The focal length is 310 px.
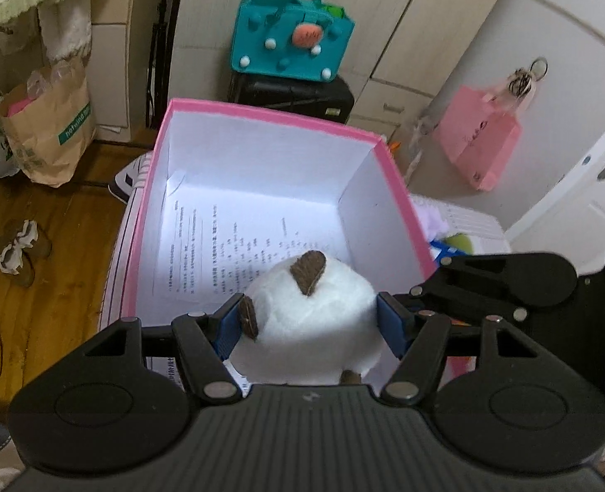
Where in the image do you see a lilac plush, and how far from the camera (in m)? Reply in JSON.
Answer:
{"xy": [432, 221], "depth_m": 0.374}

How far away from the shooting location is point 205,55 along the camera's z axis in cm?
78.6

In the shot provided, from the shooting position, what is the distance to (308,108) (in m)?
0.815

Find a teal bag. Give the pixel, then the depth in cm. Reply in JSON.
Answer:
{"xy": [289, 42], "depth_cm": 65.3}

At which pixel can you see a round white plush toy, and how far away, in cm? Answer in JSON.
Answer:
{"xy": [306, 325], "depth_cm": 12.9}

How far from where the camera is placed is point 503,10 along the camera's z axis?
28.44 inches

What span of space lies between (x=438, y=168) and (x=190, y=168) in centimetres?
108.9

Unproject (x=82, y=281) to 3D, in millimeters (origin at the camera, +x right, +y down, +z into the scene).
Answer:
(-693, 122, 792)

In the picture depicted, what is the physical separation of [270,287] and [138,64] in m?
1.164

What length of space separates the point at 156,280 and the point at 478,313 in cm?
24.2

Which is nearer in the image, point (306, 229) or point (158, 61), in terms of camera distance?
point (306, 229)

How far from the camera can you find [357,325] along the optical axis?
134 millimetres

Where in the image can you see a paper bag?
[48,133]

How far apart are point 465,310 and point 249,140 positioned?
0.226 meters

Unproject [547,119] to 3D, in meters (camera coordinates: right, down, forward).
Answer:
(0.744, -0.372, 0.662)

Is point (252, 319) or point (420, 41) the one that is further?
point (420, 41)

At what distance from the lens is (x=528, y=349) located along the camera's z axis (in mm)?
65

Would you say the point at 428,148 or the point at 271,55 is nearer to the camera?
the point at 271,55

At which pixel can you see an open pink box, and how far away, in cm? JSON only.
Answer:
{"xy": [264, 114], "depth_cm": 25.2}

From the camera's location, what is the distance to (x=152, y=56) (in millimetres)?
911

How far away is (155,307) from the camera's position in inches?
9.24

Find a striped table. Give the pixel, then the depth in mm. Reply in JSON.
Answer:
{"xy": [472, 221], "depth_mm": 471}

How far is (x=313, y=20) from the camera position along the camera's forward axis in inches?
23.77
